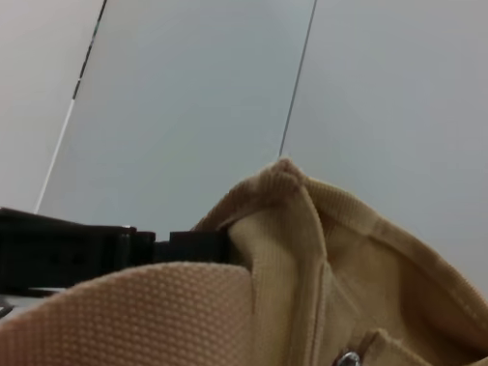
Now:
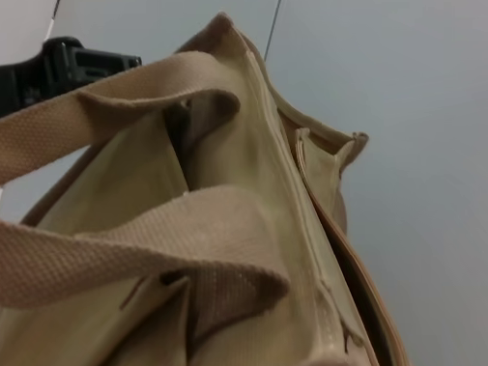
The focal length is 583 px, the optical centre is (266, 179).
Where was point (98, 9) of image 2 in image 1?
[114, 92]
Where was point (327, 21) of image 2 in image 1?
[345, 101]
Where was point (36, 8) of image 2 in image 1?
[53, 92]
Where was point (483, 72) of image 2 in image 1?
out of view
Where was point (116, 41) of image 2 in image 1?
[132, 123]
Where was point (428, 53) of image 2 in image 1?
[453, 133]
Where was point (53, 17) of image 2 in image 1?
[70, 101]
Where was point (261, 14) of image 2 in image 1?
[277, 94]
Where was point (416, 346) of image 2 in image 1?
out of view
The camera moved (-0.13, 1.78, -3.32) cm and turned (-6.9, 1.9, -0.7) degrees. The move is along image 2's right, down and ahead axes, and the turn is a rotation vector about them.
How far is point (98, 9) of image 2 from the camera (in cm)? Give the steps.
Match in image 1: (114, 92)
Lens distortion: small
With the camera's turn undone = (114, 92) rotated by (6.9, -1.9, 0.7) degrees = (90, 15)
Disparity in x = 90 - 98 = -8 px, too small to triangulate
Estimated depth ~ 86.5 cm
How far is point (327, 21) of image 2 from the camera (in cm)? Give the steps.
Match in image 1: (345, 101)
Lens distortion: small
With the camera's turn undone = (345, 101) rotated by (6.9, -1.9, 0.7) degrees = (328, 29)
Disparity in y = 29 - 21 = 8 px, too small to triangulate
Estimated depth ~ 68.6 cm
